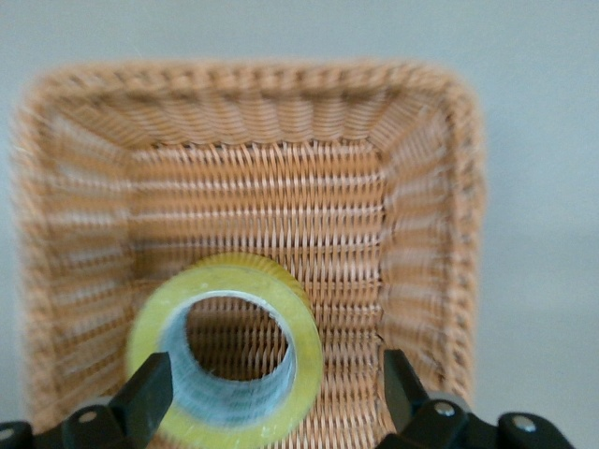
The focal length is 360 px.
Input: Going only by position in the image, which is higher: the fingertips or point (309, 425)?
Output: the fingertips
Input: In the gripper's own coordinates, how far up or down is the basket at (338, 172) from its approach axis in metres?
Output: up 0.086 m
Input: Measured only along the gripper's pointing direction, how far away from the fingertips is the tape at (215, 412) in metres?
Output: 0.040 m
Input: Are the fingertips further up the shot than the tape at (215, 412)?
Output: yes
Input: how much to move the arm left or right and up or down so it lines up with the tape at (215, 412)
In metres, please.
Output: left 0.039 m, then down 0.054 m
